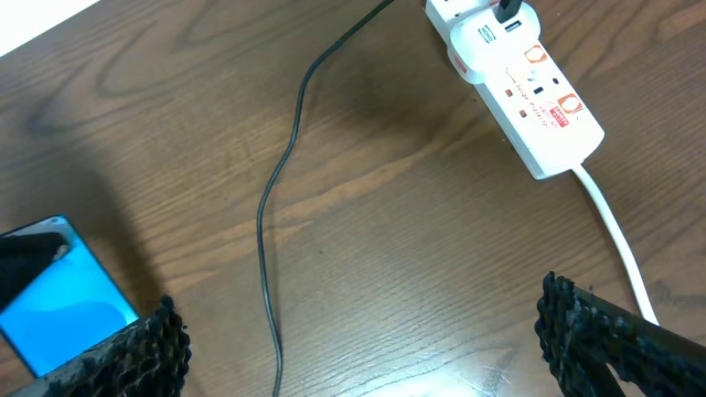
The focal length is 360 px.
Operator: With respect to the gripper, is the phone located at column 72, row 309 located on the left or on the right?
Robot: Left.
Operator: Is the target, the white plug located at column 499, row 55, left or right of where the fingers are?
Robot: Right.
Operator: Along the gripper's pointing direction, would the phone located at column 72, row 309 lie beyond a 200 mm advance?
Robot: No.
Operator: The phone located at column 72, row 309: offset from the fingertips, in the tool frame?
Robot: Left by 220 mm, then down by 126 mm, then forward by 144 mm.
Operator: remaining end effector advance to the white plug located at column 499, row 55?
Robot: 239 mm.
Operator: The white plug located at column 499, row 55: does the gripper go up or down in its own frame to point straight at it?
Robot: Up.
